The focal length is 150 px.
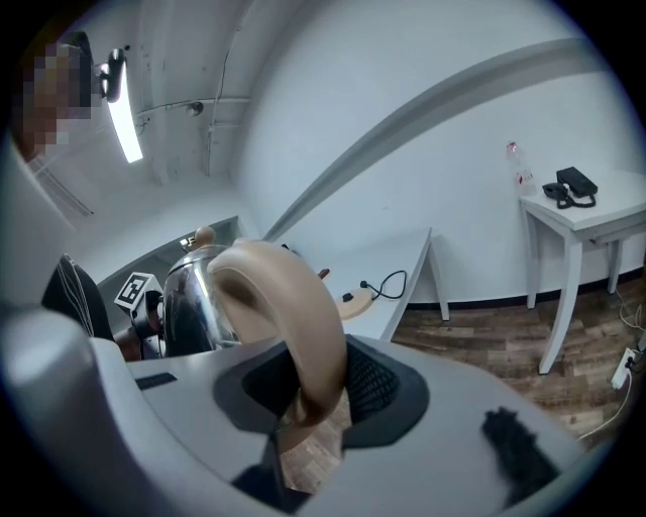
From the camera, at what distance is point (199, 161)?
1.998m

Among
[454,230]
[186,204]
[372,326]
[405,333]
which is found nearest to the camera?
[372,326]

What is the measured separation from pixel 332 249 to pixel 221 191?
2.444 meters

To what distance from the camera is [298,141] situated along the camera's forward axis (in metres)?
1.139

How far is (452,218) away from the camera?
76.4 centimetres

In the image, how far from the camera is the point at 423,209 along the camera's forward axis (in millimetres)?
875

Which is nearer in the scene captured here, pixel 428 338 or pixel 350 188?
pixel 428 338

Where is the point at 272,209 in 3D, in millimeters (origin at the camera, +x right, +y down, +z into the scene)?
(-700, -653, 1941)

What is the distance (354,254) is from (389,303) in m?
0.846

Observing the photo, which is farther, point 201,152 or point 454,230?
point 201,152

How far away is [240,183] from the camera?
2330 mm

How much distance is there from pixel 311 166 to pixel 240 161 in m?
1.641

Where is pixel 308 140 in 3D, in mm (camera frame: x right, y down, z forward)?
(-128, -965, 1071)

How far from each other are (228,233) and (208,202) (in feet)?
8.457

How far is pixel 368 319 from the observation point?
36.0 cm

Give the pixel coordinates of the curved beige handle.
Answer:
(294, 314)

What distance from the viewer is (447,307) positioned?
934 millimetres

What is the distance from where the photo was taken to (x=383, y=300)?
40.8 cm
